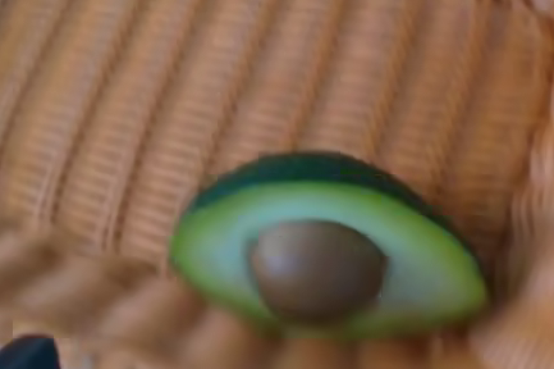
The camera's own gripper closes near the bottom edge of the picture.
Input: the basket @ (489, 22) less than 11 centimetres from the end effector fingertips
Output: Nope.
